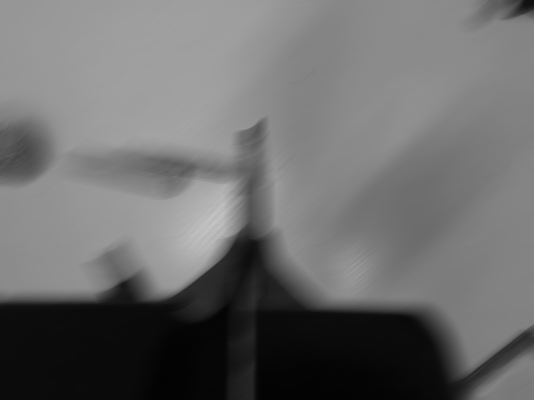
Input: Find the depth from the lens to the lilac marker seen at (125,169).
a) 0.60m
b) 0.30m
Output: b
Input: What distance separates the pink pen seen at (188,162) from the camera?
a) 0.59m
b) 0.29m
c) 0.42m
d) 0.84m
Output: b
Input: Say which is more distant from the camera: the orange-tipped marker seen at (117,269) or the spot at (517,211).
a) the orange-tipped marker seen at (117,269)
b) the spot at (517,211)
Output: a
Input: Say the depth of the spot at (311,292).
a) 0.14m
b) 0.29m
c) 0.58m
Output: b
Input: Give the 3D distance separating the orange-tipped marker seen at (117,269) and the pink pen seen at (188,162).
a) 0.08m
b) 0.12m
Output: b
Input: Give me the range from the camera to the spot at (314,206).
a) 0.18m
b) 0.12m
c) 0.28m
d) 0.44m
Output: c
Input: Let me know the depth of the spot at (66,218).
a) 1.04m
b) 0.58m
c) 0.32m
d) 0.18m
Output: c
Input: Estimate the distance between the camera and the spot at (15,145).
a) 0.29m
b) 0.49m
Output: a
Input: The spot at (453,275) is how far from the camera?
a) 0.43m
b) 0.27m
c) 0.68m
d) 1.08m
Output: b
